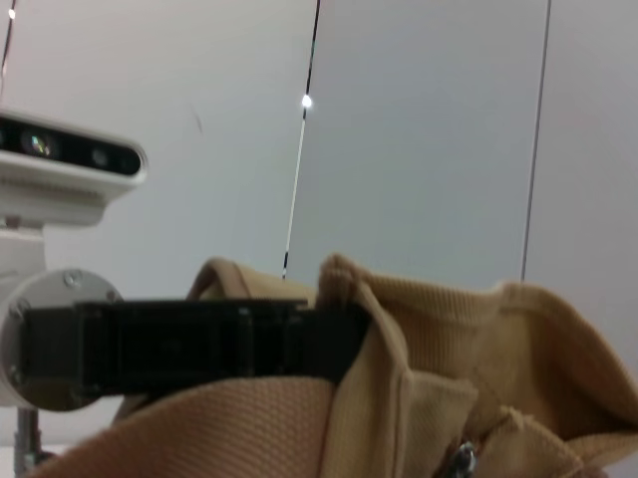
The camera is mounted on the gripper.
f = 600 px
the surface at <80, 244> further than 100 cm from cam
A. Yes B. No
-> B.
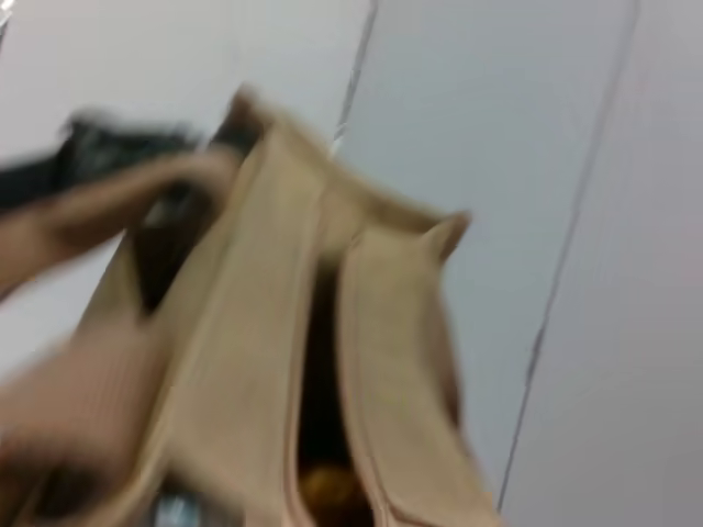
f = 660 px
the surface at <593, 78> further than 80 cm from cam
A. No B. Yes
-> A.
